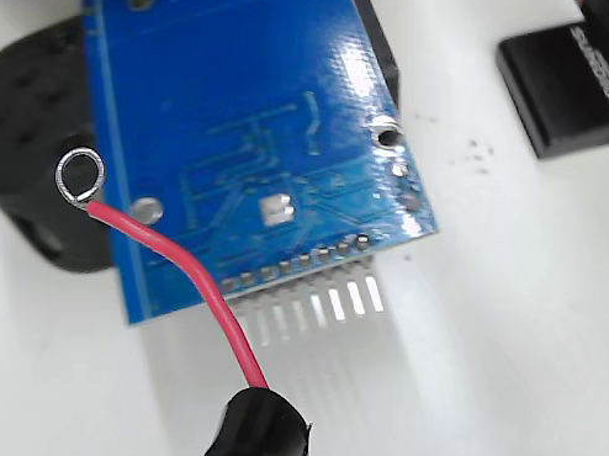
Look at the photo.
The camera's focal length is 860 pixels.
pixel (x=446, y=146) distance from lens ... 32.0cm.
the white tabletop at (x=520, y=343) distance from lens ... 28.8cm.
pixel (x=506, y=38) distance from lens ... 32.5cm.
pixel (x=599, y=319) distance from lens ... 28.8cm.
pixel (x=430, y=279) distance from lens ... 30.0cm.
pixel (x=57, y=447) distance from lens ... 28.7cm.
